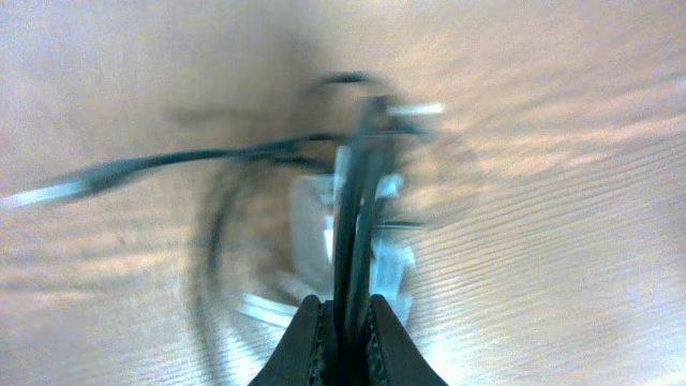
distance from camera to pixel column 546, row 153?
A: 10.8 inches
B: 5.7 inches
A: 10.8 inches

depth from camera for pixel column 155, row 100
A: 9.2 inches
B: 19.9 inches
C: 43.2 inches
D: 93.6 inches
A: 9.2 inches

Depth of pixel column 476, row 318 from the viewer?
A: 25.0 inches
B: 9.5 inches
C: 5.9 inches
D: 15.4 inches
B: 9.5 inches

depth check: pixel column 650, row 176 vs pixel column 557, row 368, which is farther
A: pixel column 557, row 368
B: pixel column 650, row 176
B: pixel column 650, row 176

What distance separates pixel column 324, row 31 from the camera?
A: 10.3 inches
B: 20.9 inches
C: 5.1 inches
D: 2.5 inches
A: 10.3 inches

